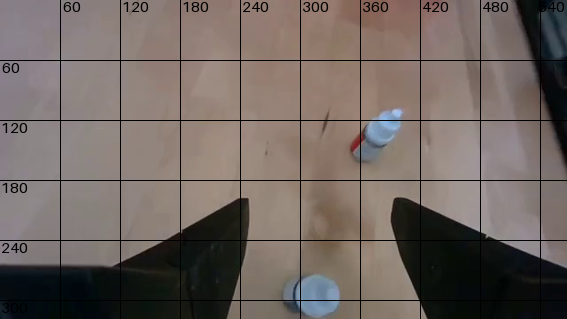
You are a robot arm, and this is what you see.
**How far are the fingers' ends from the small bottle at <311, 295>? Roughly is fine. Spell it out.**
Five centimetres

